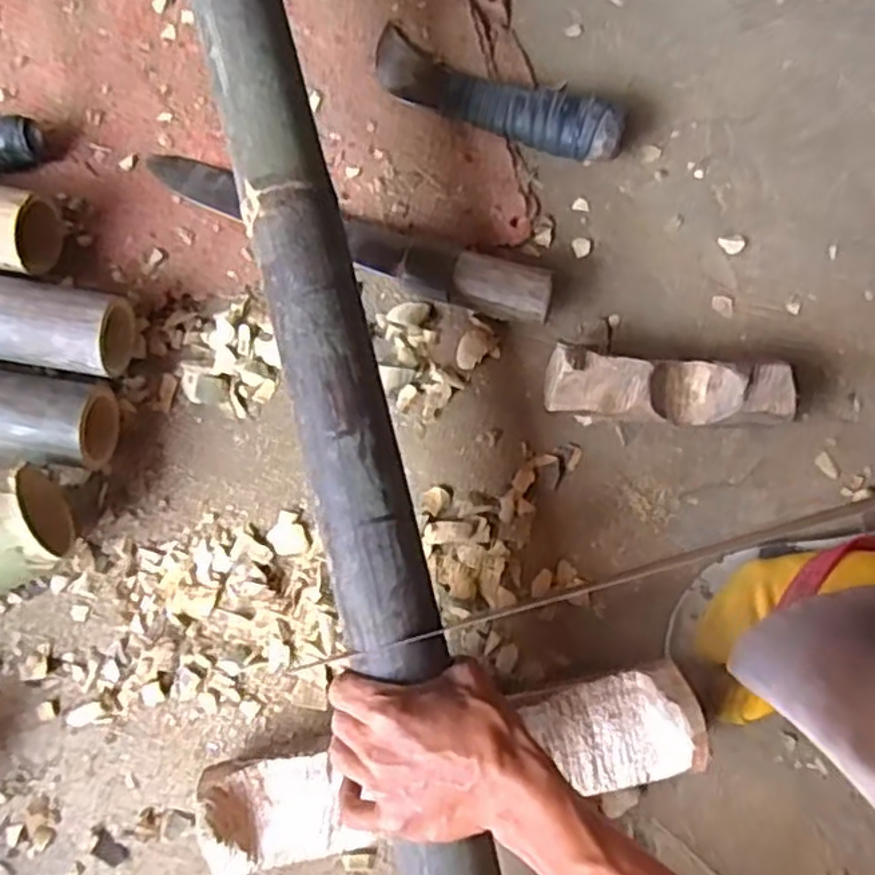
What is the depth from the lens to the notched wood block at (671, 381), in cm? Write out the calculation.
Edge pixels: (544, 379), (797, 400)
Real size parallel to the image plane ≈ 17.9 cm
Apparent size = sqrt((797 - 544)^2 + (400 - 379)^2) = 254 px
Focal length ≈ 790 px
Distance = focal length * real size / apparent size = 790 * 17.9 / 254 = 55.7 cm
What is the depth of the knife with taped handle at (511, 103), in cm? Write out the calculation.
Edge pixels: (374, 57), (623, 143)
Real size parallel to the image plane ≈ 20.1 cm
Apparent size = sqrt((623 - 374)^2 + (143 - 57)^2) = 263 px
Distance = focal length * real size / apparent size = 790 * 20.1 / 263 = 60.4 cm
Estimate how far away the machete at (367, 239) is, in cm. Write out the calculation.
Edge pixels: (149, 171), (554, 295)
Real size parallel to the image plane ≈ 31.1 cm
Apparent size = sqrt((554 - 149)^2 + (295 - 171)^2) = 424 px
Distance = focal length * real size / apparent size = 790 * 31.1 / 424 = 57.9 cm
